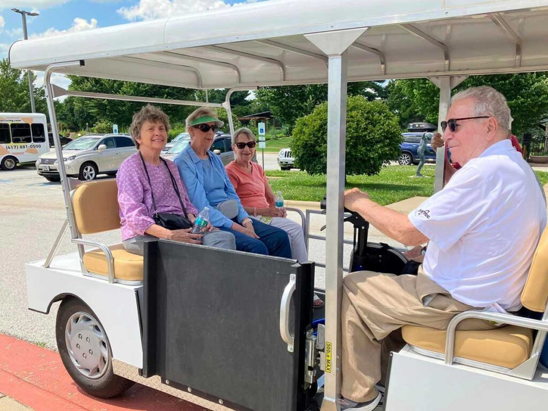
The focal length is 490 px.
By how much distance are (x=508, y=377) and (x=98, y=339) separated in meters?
2.28

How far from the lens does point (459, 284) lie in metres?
1.92

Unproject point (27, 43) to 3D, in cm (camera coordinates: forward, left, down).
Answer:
(284, 144, -95)

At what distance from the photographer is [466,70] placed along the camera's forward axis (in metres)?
3.24

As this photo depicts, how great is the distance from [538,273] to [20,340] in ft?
12.8

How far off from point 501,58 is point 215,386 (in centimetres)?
258

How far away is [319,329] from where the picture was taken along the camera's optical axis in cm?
218

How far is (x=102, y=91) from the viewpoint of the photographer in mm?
23516

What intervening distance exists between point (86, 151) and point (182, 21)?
15048 millimetres

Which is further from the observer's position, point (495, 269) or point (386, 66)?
point (386, 66)

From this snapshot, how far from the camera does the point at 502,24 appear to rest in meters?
2.39

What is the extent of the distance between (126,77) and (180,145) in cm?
959

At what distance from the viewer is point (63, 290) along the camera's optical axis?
10.1ft

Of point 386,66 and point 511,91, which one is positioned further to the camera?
point 511,91

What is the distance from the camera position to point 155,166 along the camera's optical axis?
10.7ft

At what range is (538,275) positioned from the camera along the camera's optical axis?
175 cm

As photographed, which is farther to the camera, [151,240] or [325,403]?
[151,240]

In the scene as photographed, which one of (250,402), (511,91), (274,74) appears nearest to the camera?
(250,402)

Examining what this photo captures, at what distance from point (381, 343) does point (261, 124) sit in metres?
6.99

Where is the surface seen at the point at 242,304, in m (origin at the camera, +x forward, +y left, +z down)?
(2.25, 0.14, 0.46)

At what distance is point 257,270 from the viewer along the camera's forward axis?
2.18m

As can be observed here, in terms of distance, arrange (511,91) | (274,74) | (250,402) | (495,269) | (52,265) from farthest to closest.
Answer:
(511,91), (274,74), (52,265), (250,402), (495,269)

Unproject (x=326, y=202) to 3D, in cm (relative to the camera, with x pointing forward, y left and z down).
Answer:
(207, -22, -1)
